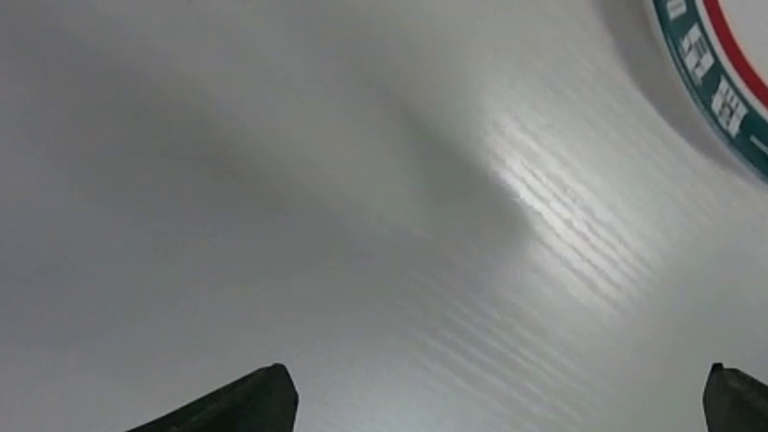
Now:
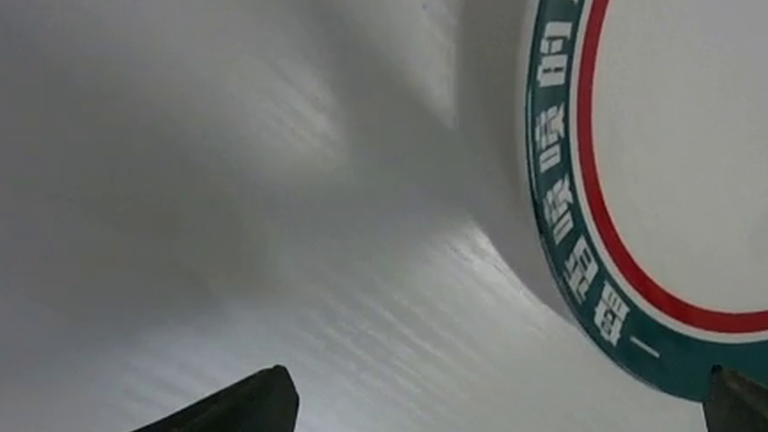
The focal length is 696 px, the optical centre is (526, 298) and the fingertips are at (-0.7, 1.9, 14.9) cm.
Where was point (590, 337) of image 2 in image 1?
[708, 122]
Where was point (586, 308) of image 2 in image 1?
[703, 93]
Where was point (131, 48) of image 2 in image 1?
out of view
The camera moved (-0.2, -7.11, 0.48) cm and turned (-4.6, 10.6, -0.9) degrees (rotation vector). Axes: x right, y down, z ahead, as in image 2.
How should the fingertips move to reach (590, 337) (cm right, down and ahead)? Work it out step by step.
Match in image 1: (708, 122)
Lens distortion: small
Corrected for the turn = (708, 122) rotated by (4.6, -10.6, 0.9) degrees = (581, 69)
Disparity in y = 69 - 337 = -268 px
Pixels from centre = 69 - 298 = -229 px
Depth = (focal length * move down - pixels from centre * move ahead) / disparity = (696 * (-7.11) - (-229) * 0.48) / (-268) = (-4948.56 - (-109.92)) / (-268) = -4838.64 / (-268) = 18.1 cm
Right of the camera = (x - centre x) * depth / focal length = (590 - 526) * 18.1 / 696 = 1.7 cm
Down from the camera = (y - centre y) * depth / focal length = (337 - 298) * 18.1 / 696 = 1.0 cm
Offset = (right, down, depth) - fingertips = (1.7, 1.0, 18.1) - (-0.7, 1.9, 14.9) = (2.4, -0.9, 3.2) cm
If I closed now, would that point be between the fingertips? no
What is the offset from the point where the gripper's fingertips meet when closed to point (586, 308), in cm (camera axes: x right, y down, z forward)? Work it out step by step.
Match in image 1: (703, 93)
Lens distortion: small
Corrected for the turn = (703, 93) rotated by (4.6, -10.6, 0.9) degrees = (577, 40)
Disparity in y = 40 - 308 = -268 px
Pixels from centre = 40 - 298 = -258 px
Depth = (focal length * move down - pixels from centre * move ahead) / disparity = (696 * (-7.11) - (-258) * 0.48) / (-268) = (-4948.56 - (-123.84)) / (-268) = -4824.72 / (-268) = 18.0 cm
Right of the camera = (x - centre x) * depth / focal length = (586 - 526) * 18.0 / 696 = 1.6 cm
Down from the camera = (y - centre y) * depth / focal length = (308 - 298) * 18.0 / 696 = 0.3 cm
Offset = (right, down, depth) - fingertips = (1.6, 0.3, 18.0) - (-0.7, 1.9, 14.9) = (2.3, -1.6, 3.1) cm
If I closed now, would that point be between the fingertips? no
